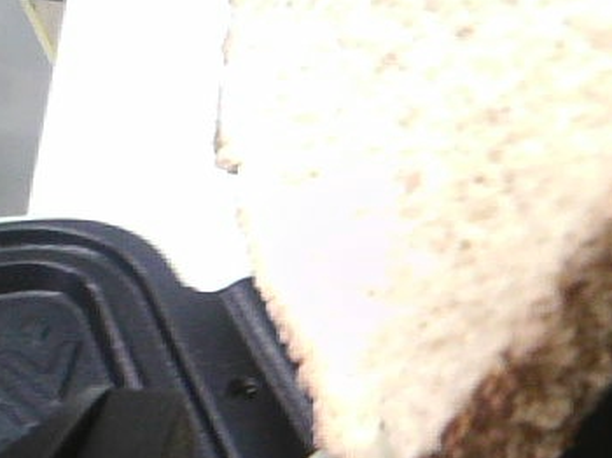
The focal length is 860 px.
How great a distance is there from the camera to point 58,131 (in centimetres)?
56.3

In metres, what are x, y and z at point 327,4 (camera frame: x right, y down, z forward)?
(0.004, -0.038, 0.146)

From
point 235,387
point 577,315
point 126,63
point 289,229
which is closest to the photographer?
point 577,315

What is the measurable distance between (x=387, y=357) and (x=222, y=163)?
0.065 metres

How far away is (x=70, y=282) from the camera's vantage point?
0.656 feet

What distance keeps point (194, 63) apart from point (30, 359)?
0.752ft

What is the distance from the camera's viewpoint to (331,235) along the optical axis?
12.9 cm

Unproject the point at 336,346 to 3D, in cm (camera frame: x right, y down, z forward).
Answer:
(0.4, 1.7, 12.1)

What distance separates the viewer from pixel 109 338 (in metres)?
0.186

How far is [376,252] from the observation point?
0.391ft

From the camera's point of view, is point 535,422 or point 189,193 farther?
point 189,193

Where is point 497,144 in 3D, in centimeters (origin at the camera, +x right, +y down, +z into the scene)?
(2.4, -1.0, 10.5)

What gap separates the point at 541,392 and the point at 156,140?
352 millimetres

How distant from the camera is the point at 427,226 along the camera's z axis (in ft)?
0.368

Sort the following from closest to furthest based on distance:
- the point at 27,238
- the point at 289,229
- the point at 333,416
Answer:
the point at 333,416
the point at 289,229
the point at 27,238

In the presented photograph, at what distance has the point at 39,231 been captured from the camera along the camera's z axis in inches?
8.14

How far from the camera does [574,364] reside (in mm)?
92

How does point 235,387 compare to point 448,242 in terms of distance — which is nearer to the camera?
point 448,242

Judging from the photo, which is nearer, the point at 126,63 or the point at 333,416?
the point at 333,416

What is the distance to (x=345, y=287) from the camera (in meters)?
0.123

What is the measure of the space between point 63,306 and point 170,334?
2.9cm

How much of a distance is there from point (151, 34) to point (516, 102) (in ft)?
1.164

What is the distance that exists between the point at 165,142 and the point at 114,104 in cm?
7.9
